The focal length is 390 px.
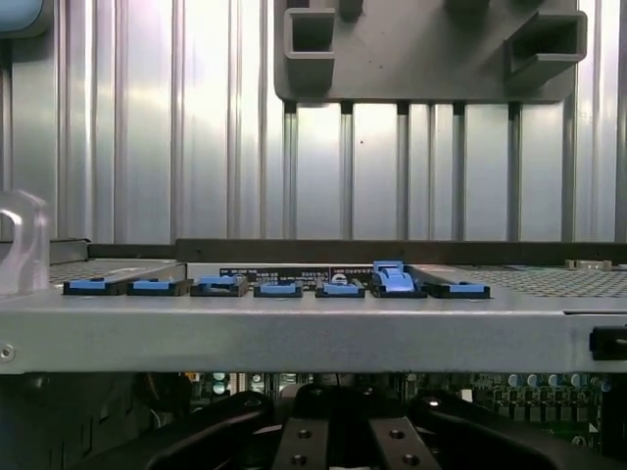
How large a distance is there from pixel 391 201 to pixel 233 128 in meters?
0.122

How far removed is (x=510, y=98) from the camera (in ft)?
0.882

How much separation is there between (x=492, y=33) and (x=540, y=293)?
211mm

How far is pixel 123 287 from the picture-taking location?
4.91 inches

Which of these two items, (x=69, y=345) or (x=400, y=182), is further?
(x=400, y=182)

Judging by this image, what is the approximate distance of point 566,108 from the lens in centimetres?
27.3

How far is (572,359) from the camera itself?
0.337 feet

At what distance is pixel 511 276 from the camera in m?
0.193

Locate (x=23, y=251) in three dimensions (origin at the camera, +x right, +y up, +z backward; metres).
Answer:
(-0.099, -0.004, -0.130)

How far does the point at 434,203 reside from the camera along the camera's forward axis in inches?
10.73

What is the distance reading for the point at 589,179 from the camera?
274 mm

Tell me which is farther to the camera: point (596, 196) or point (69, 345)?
point (596, 196)

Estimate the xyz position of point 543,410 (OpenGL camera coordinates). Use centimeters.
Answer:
(15.2, -11.3, -25.2)

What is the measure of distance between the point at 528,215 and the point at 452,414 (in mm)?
224

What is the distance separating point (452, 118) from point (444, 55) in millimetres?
44

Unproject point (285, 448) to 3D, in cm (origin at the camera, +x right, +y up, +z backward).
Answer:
(-0.6, -4.3, -7.9)

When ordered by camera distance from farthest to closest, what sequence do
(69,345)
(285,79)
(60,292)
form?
(285,79), (60,292), (69,345)

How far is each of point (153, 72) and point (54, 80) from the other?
7.0cm

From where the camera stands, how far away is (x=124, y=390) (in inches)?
7.09

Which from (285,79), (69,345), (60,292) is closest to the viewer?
(69,345)

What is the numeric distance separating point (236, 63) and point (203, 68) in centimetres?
2.4

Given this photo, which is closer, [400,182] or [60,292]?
[60,292]

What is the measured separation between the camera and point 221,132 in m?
0.270
